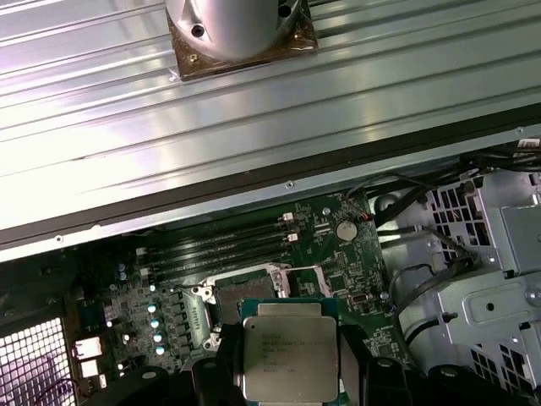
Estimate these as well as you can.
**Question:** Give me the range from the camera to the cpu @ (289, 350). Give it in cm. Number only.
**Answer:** 14.7

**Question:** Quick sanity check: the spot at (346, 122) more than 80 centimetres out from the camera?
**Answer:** Nope

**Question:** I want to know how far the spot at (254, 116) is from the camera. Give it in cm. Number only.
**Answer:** 37.5

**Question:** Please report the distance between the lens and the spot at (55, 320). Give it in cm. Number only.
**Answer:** 29.3

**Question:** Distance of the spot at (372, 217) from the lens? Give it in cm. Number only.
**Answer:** 33.3

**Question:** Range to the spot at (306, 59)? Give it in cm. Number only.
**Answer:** 37.8

